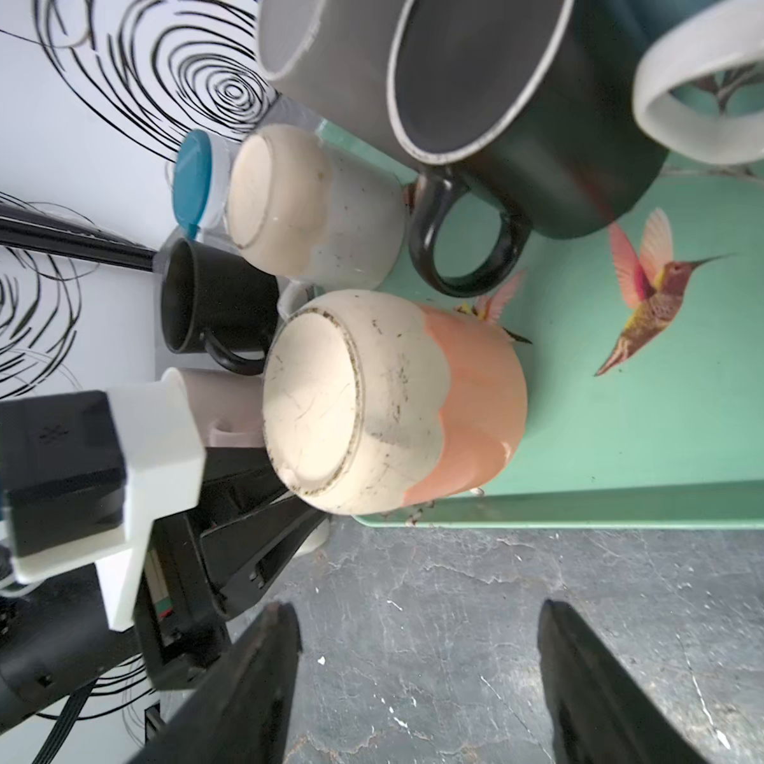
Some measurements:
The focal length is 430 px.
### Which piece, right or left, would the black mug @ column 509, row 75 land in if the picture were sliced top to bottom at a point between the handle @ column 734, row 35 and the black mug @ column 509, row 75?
Left.

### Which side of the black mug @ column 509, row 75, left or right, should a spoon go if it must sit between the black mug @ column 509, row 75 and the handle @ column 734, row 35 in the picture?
Right.

